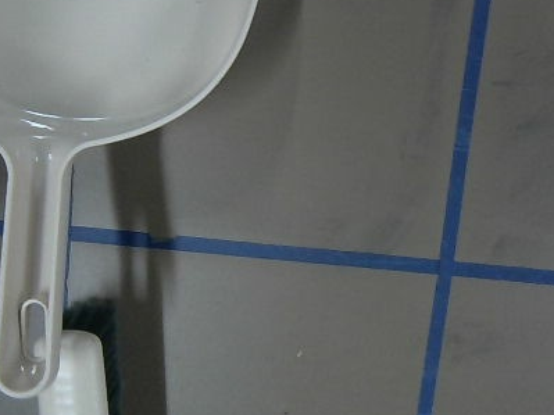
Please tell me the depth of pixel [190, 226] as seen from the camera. It's about 409 mm away.
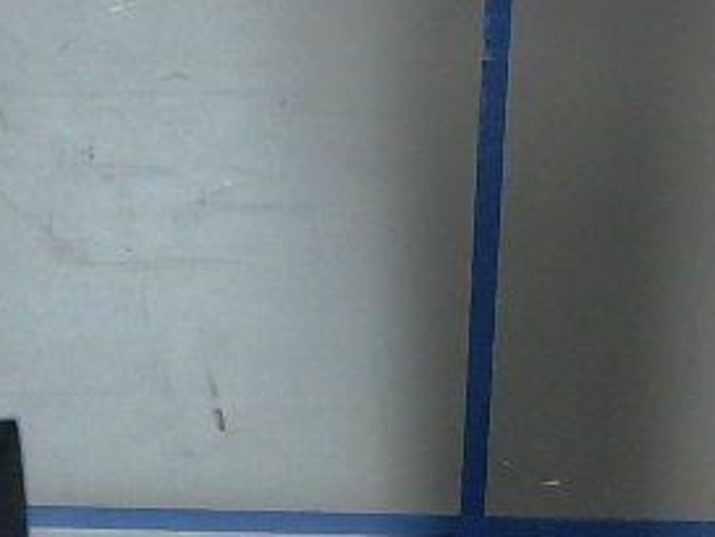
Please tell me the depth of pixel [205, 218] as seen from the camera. It's about 466 mm away.
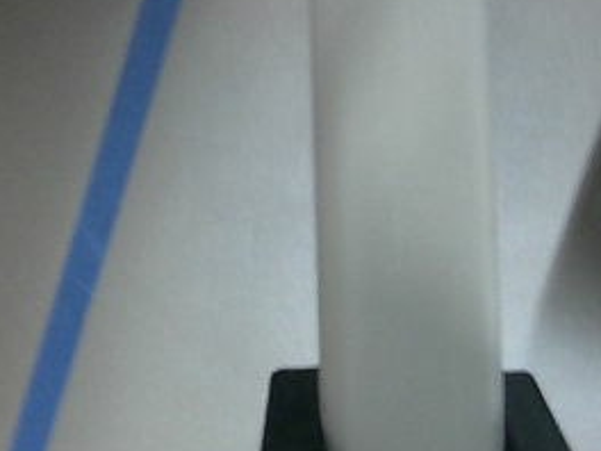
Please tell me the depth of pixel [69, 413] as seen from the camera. It's about 286 mm away.
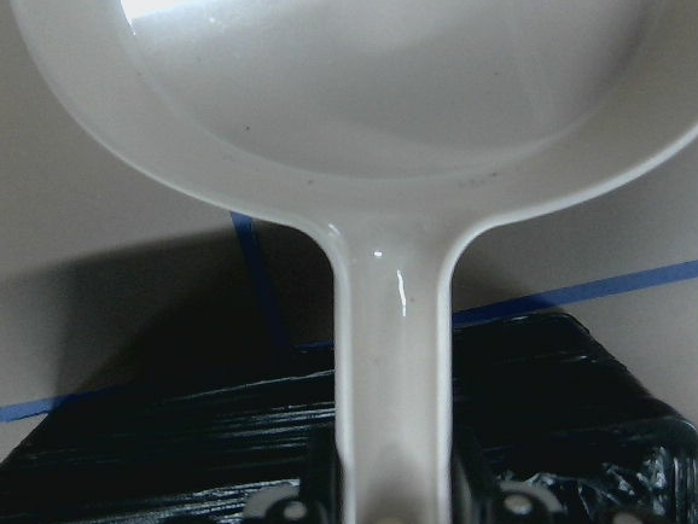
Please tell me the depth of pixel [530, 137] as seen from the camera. It's about 199 mm away.
